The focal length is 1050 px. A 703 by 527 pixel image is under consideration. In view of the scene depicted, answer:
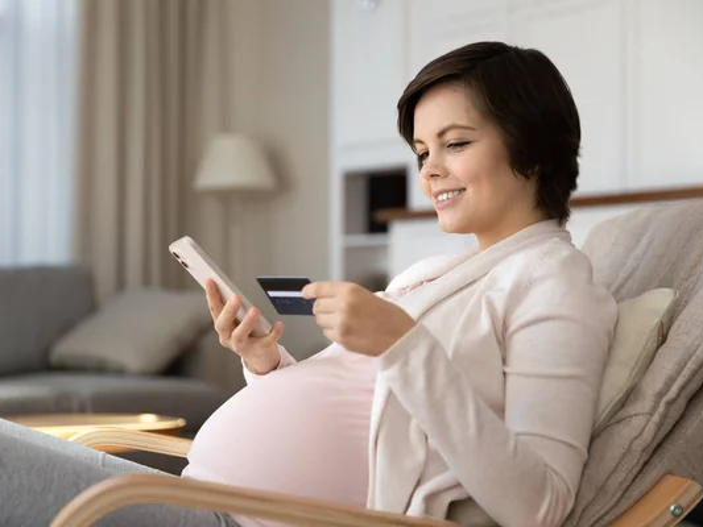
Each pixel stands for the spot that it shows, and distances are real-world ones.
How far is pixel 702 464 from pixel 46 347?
11.8ft

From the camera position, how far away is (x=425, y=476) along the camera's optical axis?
127cm

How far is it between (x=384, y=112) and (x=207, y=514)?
3.61 m

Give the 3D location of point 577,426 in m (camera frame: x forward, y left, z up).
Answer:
(1.26, -0.27, -0.20)

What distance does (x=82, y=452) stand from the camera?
5.17 ft

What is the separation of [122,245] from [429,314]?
14.0 ft

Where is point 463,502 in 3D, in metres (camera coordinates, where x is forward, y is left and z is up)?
(1.29, -0.14, -0.29)

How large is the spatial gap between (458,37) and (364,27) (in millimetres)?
623

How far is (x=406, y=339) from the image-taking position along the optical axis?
116 cm

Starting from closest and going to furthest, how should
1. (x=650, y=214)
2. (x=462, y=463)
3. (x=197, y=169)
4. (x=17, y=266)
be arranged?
(x=462, y=463)
(x=650, y=214)
(x=17, y=266)
(x=197, y=169)

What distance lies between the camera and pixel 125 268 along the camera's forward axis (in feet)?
17.7

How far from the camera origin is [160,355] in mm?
4256

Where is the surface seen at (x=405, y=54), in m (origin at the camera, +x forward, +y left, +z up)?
(4.70, -0.24, 0.94)

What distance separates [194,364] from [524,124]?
3.20m

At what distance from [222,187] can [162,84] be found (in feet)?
2.31

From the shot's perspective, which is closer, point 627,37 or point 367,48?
point 627,37

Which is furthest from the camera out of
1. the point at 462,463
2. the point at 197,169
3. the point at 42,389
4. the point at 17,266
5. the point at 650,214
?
the point at 197,169

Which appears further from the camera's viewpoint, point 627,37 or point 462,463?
point 627,37

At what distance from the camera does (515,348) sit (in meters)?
1.28

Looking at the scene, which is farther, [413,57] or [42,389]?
[413,57]

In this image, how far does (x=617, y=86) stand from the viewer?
3930mm

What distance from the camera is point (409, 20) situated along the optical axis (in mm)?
4694

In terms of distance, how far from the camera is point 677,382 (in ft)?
4.45
